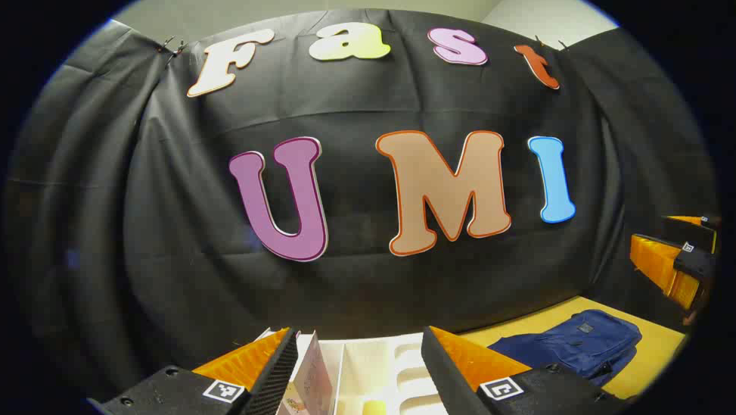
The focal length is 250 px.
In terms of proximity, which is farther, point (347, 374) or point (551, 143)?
point (551, 143)

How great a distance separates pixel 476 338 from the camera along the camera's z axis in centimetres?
53.3

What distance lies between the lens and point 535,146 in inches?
23.37

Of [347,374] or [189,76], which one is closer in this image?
[347,374]

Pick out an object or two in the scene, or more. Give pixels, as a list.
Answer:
- white bookshelf (389, 404)
- pale upright book (312, 397)
- table (653, 351)

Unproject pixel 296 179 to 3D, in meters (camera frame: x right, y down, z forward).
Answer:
(-0.157, -0.071, 0.514)

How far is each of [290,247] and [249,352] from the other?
1.520 feet

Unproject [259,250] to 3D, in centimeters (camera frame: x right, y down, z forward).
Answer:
(-26.9, 11.7, 54.6)

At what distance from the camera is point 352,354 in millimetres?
365

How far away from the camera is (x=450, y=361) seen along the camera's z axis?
87 millimetres

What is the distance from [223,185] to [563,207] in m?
1.004

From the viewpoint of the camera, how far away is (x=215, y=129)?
550 millimetres

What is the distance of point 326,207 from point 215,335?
20.69 inches

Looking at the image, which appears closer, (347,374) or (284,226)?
(347,374)

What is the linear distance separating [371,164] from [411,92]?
0.263 m

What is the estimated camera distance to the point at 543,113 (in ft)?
1.944

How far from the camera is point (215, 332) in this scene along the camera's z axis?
0.491m

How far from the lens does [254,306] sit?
53.9 cm
